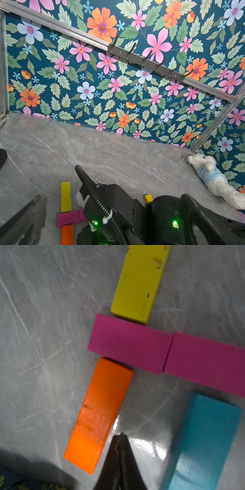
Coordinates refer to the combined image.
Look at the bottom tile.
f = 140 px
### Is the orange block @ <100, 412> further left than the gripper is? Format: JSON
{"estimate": true}

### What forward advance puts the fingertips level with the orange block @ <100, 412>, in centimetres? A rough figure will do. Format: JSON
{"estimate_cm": 2}

